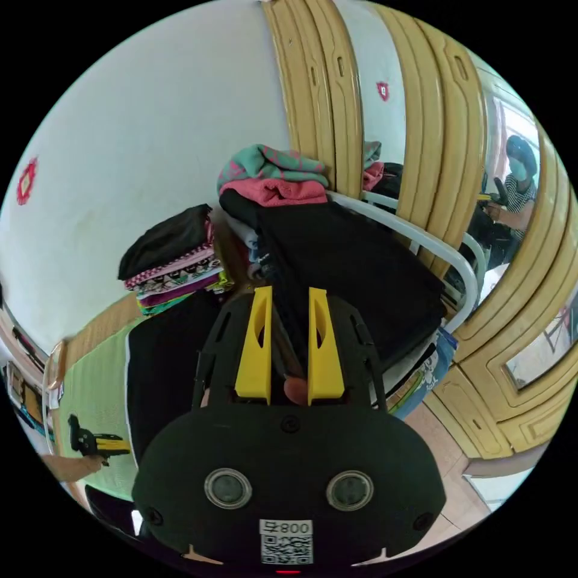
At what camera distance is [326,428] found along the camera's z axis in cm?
4.3

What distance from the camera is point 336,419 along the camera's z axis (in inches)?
1.79
